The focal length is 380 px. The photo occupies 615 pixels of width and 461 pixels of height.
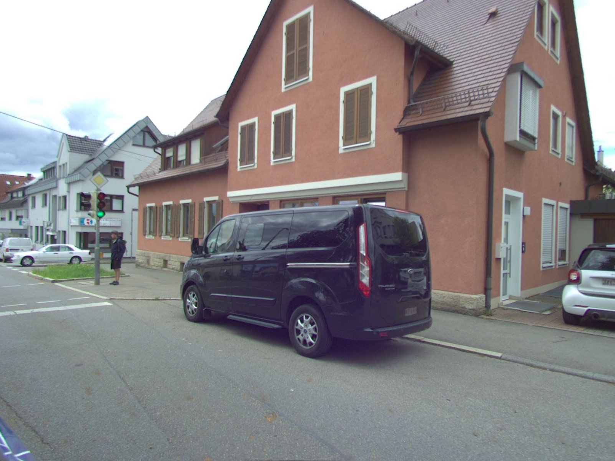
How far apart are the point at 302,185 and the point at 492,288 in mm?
5613

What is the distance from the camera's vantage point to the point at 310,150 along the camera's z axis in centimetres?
1100

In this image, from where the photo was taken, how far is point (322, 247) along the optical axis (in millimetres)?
4852

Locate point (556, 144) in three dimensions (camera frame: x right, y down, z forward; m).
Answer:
(7.65, -2.56, 12.04)

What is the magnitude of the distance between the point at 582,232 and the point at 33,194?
49454 mm

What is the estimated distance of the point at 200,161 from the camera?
52.3ft

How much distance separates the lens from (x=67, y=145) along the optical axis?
106ft

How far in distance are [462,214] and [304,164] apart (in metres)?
4.77

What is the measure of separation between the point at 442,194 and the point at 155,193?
1559cm

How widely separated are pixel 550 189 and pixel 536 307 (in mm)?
4317

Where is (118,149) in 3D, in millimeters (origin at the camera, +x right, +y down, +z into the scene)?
(-15448, -6415, 30744)

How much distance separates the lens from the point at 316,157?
35.5ft

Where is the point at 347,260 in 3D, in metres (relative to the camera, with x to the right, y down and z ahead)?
(0.48, 0.35, 4.62)

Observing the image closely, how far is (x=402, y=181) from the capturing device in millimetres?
8957

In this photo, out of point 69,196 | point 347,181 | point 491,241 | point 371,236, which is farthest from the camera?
point 69,196

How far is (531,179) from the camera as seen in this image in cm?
1021

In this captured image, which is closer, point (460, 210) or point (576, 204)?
point (460, 210)

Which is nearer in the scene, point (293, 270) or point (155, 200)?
point (293, 270)

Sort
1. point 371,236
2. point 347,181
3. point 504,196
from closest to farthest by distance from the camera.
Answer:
point 371,236 → point 504,196 → point 347,181

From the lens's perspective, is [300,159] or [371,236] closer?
[371,236]

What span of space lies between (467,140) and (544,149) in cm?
436

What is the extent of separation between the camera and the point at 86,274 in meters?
14.7

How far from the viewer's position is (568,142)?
12.8 meters
